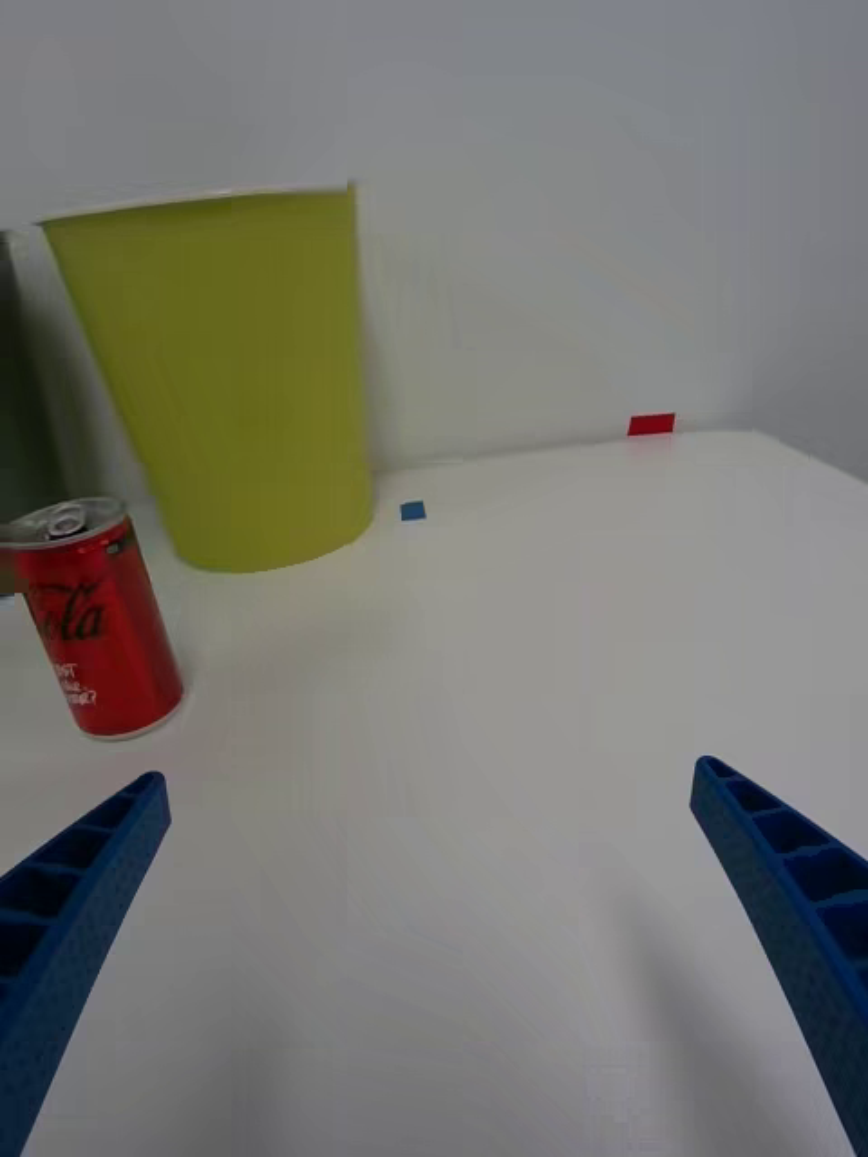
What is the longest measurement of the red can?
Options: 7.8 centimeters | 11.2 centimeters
11.2 centimeters
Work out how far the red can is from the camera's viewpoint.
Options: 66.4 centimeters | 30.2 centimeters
30.2 centimeters
